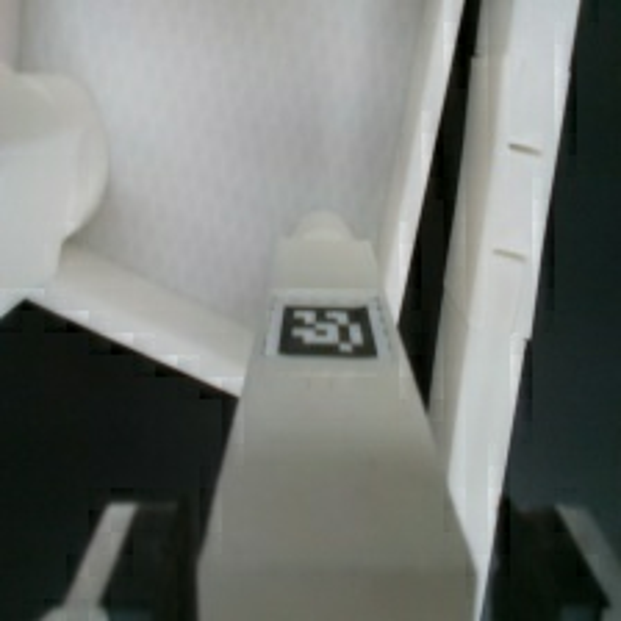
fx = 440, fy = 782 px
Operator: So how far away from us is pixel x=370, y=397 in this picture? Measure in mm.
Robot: I'd say 74 millimeters.
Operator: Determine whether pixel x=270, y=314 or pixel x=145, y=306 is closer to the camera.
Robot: Pixel x=270, y=314, I think.
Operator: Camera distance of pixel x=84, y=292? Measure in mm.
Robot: Roughly 154 millimeters from the viewpoint.
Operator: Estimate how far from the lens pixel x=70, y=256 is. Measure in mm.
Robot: Pixel x=70, y=256 sits about 166 millimeters away.
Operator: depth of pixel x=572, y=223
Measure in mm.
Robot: 174 millimeters from the camera.
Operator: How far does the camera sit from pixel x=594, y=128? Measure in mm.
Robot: Somewhere near 169 millimeters.
